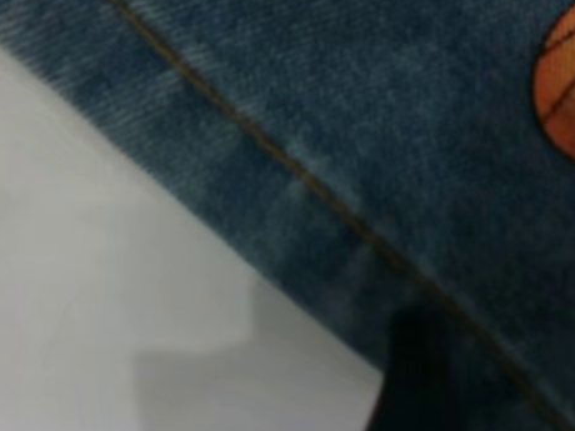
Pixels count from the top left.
camera to the surface at 523,211 distance pls
Options: 0.24 m | 0.03 m | 0.06 m | 0.12 m
Answer: 0.12 m
What's the depth of the surface at 415,361 in this frame?
Options: 0.06 m | 0.11 m | 0.03 m | 0.02 m
Answer: 0.11 m
Guess how far the surface at 50,63 is from the lens.
Options: 0.13 m | 0.29 m | 0.61 m
Answer: 0.13 m
What distance separates the surface at 263,18 from the camera?
Options: 0.49 m | 0.98 m | 0.13 m | 0.25 m
Answer: 0.13 m
How far away from the viewer does the surface at 438,8 sit?
Options: 0.19 m | 0.12 m | 0.30 m | 0.48 m
Answer: 0.12 m
The surface at 453,4 — depth?
Options: 0.12 m | 0.22 m
Answer: 0.12 m
